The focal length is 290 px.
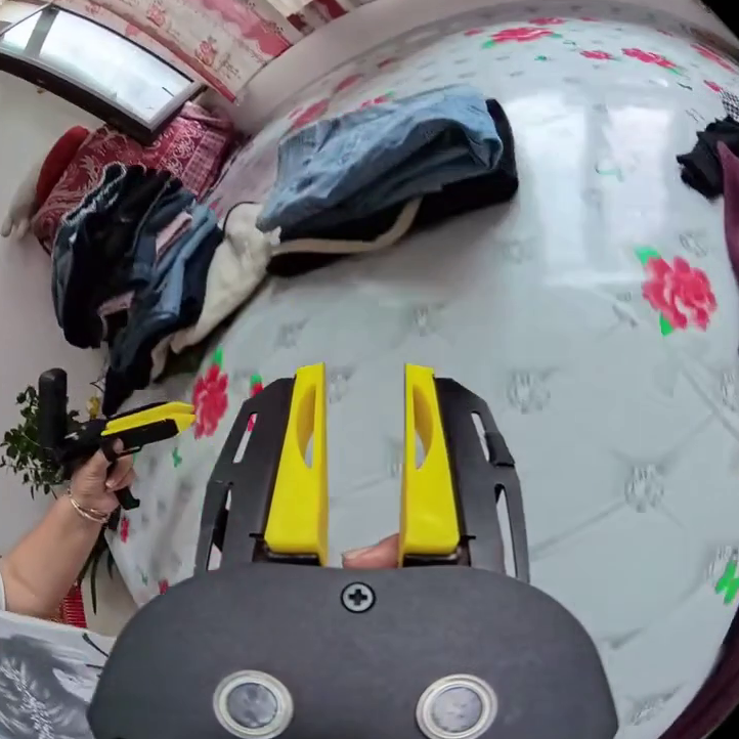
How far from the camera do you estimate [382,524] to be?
0.279 m

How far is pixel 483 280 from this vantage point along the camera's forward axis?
31.9 cm

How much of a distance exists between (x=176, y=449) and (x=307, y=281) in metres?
0.501

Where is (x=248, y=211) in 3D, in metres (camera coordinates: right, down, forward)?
(-0.313, -0.420, 0.649)

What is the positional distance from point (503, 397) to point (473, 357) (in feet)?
0.177

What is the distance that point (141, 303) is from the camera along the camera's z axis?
1.601 ft

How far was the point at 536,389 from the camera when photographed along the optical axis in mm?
251

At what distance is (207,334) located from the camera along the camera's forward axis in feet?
1.978

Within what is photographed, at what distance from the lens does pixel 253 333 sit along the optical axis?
545mm

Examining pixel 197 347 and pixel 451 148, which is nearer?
pixel 451 148

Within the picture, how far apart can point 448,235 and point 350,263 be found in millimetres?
167

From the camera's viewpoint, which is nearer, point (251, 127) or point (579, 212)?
point (579, 212)

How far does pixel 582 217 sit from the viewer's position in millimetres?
271

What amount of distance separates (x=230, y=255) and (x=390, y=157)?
0.487 metres

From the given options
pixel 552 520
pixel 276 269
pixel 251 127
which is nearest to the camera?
pixel 552 520

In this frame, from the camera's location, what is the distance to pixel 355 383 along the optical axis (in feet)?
1.201

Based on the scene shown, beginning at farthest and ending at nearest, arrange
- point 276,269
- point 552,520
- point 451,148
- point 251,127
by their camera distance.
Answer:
point 251,127
point 276,269
point 451,148
point 552,520

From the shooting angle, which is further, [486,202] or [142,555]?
[142,555]

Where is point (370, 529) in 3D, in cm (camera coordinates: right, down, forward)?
(0.3, 17.2, 28.1)

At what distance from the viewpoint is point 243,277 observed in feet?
1.897

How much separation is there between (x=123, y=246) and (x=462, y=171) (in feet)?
1.953

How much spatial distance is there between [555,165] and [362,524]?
1.786 ft

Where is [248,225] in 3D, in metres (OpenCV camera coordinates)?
(-0.290, -0.354, 0.611)
